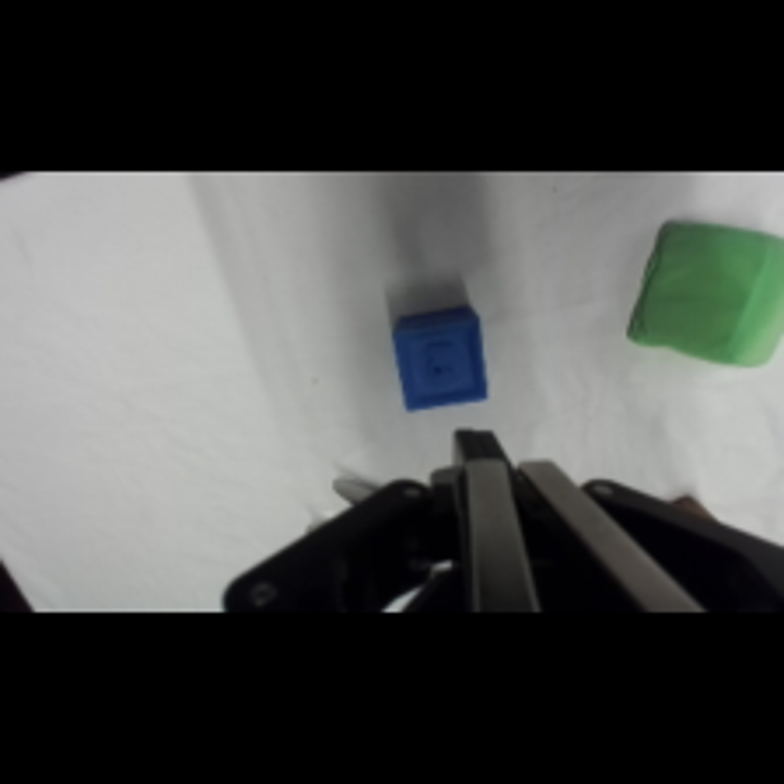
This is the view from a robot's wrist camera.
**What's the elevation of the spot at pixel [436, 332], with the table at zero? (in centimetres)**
roughly 4.7 cm

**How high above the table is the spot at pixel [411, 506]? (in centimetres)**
roughly 22.3 cm

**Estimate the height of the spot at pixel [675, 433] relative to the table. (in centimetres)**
roughly 0.0 cm

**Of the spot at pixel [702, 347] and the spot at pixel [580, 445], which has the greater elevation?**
the spot at pixel [702, 347]

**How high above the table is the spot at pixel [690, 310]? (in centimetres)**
roughly 2.5 cm

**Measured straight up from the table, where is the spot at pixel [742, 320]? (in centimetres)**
roughly 4.1 cm

